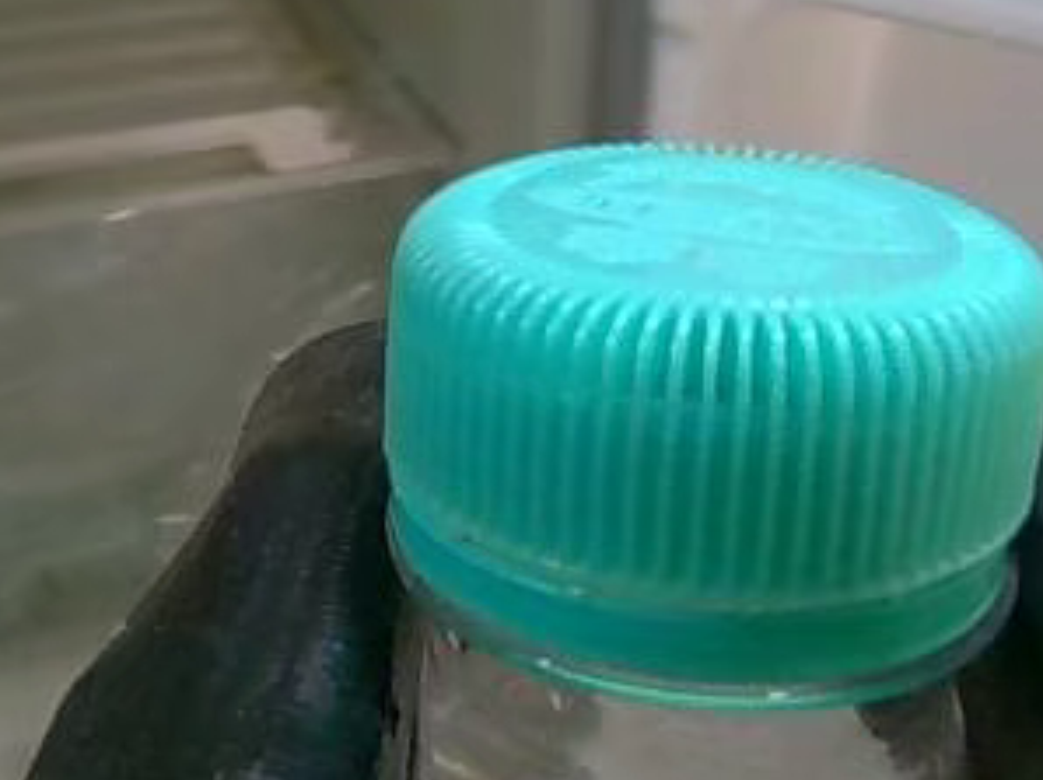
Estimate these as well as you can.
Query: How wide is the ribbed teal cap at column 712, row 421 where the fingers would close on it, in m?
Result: ~0.031 metres
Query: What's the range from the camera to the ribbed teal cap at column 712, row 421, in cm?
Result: ~5.9 centimetres
